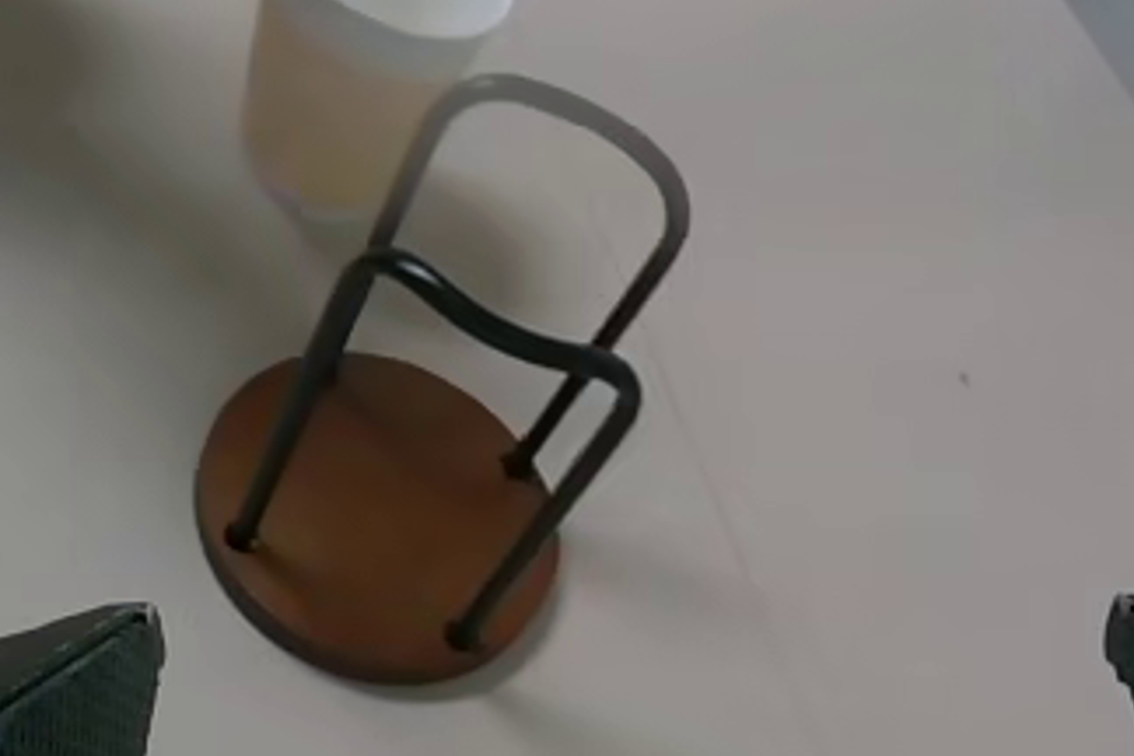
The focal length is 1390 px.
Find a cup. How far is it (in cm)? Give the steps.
Pixel: (320, 134)
Endpoints: (258, 32), (465, 65)
Apparent size = sqrt((465 - 258)^2 + (65 - 32)^2) = 210 px
Actual size ≈ 6.2 cm
Distance = focal length * actual size / apparent size = 1390 * 6.2 / 210 = 41.0 cm
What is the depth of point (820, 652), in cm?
42.6
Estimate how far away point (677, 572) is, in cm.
42.0
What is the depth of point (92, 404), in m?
0.369
